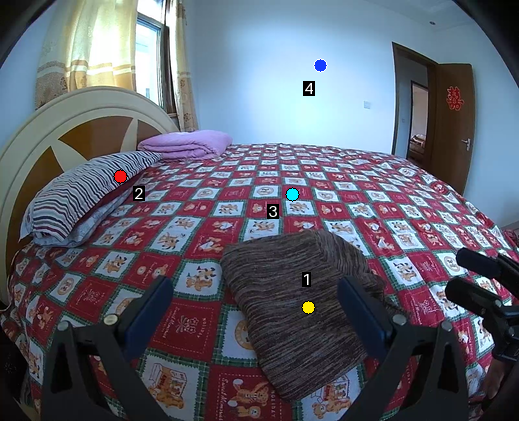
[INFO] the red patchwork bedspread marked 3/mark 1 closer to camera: mark 1
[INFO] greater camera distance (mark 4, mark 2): mark 4
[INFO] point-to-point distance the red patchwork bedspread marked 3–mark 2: 23.0 inches
